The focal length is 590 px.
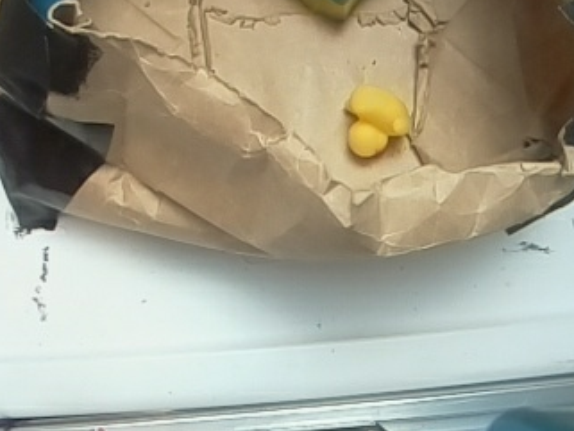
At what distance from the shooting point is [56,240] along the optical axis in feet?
0.93

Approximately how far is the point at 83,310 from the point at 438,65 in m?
0.21

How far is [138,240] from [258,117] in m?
0.14

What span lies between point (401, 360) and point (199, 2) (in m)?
0.20

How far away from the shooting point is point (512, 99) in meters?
0.30

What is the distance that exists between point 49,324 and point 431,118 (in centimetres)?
21.2

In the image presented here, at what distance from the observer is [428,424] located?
280mm

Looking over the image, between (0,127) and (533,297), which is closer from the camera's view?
(0,127)

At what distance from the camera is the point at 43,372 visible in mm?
273

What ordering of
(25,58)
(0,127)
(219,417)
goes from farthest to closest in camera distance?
(219,417) > (0,127) > (25,58)

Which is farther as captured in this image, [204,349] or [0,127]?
[204,349]

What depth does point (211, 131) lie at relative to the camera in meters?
0.17

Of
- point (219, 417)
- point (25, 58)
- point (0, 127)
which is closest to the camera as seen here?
point (25, 58)

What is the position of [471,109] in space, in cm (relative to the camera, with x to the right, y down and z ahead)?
(9.0, -5.2, 29.9)

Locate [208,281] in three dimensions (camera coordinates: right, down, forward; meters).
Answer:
(-0.038, 0.032, 0.283)

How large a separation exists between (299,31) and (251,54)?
2.7cm

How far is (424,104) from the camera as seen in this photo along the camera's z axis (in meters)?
0.30

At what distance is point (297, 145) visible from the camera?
0.532 feet

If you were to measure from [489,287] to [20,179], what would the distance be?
0.726 ft

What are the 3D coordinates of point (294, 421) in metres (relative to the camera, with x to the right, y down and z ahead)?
(0.004, 0.098, 0.277)

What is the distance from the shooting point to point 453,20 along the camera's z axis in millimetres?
303

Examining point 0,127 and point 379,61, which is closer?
point 0,127

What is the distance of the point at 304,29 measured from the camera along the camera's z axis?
30.2cm
